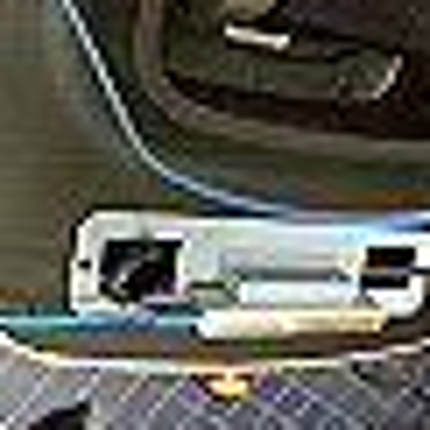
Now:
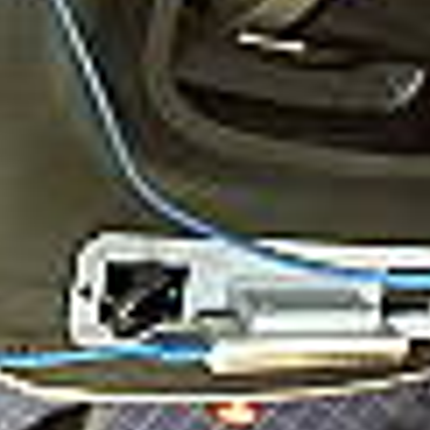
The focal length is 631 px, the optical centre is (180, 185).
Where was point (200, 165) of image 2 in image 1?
[189, 148]
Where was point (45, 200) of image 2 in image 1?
[47, 180]
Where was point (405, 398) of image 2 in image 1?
[403, 397]
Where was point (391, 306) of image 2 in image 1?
[369, 281]
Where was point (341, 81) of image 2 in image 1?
[321, 74]
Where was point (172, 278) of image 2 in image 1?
[165, 251]
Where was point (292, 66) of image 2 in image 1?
[272, 59]
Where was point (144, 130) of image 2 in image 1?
[137, 115]
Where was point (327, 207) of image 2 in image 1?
[308, 188]
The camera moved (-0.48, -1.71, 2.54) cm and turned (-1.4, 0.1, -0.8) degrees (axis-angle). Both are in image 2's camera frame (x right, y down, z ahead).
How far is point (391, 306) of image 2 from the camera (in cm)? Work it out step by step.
In image 1: (369, 281)
Lens distortion: small
With the camera's turn undone = (369, 281) rotated by (1.4, -0.1, 0.8) degrees = (366, 268)
Parallax in y = 268 - 306 = -38 px
Pixels from centre = 268 - 185 = 83 px
Depth = (focal length * move down - pixels from centre * move ahead) / parallax = (631 * (-1.71) - 83 * 2.54) / (-38) = (-1079.01 - 210.82) / (-38) = -1289.83 / (-38) = 33.9 cm
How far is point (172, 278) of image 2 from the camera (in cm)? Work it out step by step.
In image 1: (165, 251)
Lens distortion: small
With the camera's turn undone = (165, 251) rotated by (1.4, -0.1, 0.8) degrees = (163, 235)
Parallax in y = 235 - 278 = -43 px
Pixels from centre = 235 - 185 = 50 px
Depth = (focal length * move down - pixels from centre * move ahead) / parallax = (631 * (-1.71) - 50 * 2.54) / (-43) = (-1079.01 - 127) / (-43) = -1206.01 / (-43) = 28.0 cm
